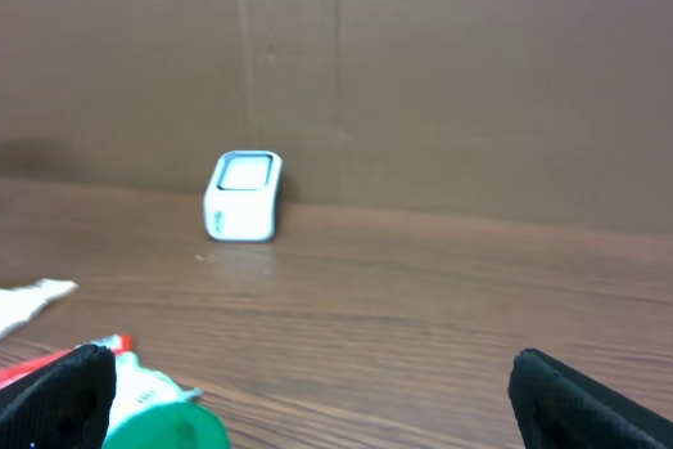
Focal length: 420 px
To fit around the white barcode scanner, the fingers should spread 10.1 centimeters.
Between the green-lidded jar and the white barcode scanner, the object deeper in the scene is the white barcode scanner.
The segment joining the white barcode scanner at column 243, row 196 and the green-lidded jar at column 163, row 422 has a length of 35.9 centimeters.
